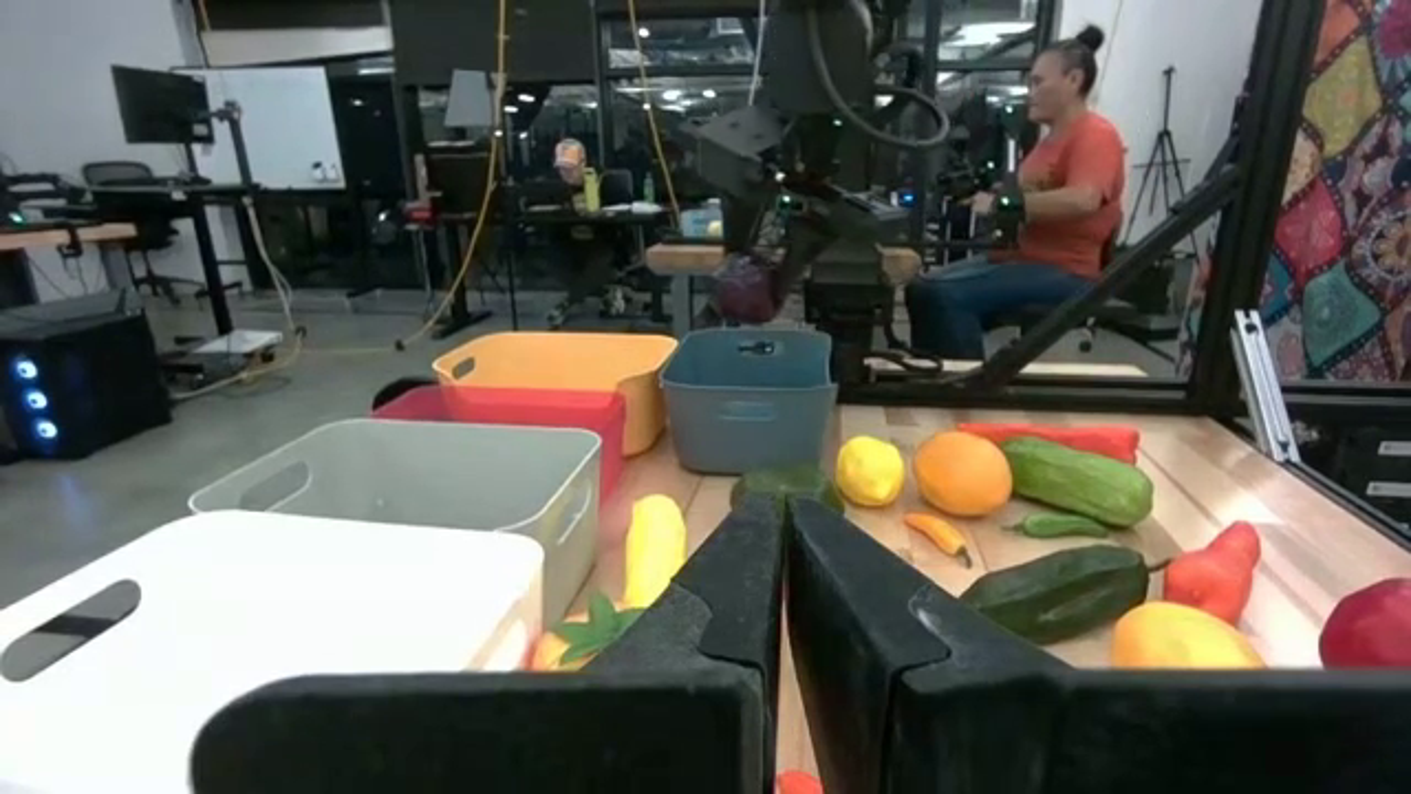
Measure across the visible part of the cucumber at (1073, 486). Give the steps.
Actual size ≈ 4.3 cm
Endpoints: (1067, 509), (1084, 452)
Size in the image = √((1084 - 1067)² + (509 - 452)²) = 59 px
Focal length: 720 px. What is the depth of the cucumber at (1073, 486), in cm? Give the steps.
Distance from the camera = focal length · actual size / size in the image = 720 · 4.3 / 59 = 52.5 cm
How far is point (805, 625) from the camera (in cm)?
8.7
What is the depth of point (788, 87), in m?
0.432
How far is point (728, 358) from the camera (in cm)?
72.3
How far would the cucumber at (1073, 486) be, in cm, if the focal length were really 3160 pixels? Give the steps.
Distance from the camera = focal length · actual size / size in the image = 3160 · 4.3 / 59 = 230.3 cm
